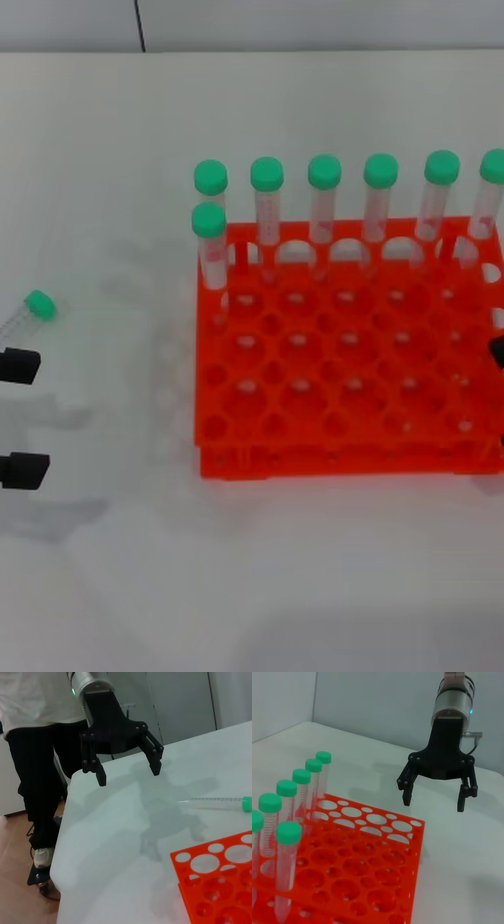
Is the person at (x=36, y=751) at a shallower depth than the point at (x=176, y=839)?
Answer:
no
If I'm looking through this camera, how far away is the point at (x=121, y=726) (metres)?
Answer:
approximately 0.44 m
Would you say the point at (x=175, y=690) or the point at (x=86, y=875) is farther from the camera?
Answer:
the point at (x=175, y=690)
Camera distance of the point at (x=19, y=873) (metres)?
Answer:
approximately 2.04 m
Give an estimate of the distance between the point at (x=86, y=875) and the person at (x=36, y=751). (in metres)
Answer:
approximately 0.99 m
